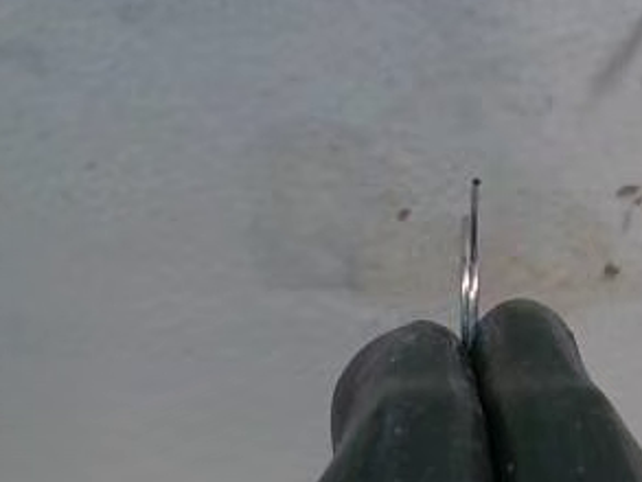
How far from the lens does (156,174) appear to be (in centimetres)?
27.2

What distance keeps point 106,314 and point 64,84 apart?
73 millimetres

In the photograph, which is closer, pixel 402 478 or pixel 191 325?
pixel 402 478

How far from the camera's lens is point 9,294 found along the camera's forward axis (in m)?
0.29

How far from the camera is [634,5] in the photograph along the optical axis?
0.23 metres

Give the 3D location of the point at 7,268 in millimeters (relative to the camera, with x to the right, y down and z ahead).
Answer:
(-98, 9, 292)

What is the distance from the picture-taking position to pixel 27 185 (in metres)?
0.28

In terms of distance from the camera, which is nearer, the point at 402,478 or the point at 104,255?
the point at 402,478

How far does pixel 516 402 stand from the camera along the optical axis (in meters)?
0.07

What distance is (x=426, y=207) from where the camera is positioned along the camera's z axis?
0.861ft

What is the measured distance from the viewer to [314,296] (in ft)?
0.92

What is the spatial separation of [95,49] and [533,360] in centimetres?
20.6

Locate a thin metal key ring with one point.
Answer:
(472,250)

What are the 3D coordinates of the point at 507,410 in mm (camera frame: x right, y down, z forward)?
(16, 14, 73)

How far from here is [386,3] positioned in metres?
0.24

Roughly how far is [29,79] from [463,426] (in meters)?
0.23
